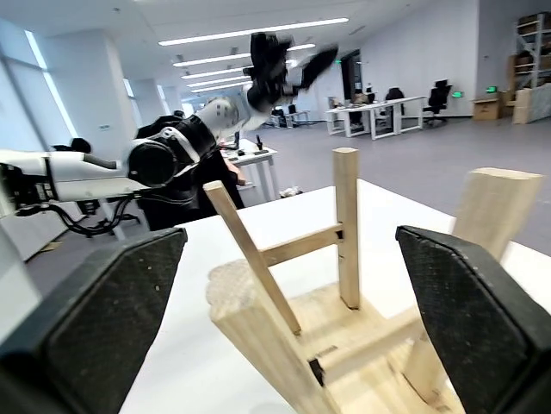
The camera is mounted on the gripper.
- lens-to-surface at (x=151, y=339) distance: 8 centimeters
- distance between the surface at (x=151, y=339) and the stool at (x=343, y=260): 31 centimeters
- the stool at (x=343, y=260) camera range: 36 centimeters
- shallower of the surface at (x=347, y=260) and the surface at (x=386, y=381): The surface at (x=386, y=381)
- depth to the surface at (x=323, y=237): 33 centimeters
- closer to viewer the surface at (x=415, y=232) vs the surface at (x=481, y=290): The surface at (x=481, y=290)
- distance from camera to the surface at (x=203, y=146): 41 centimeters
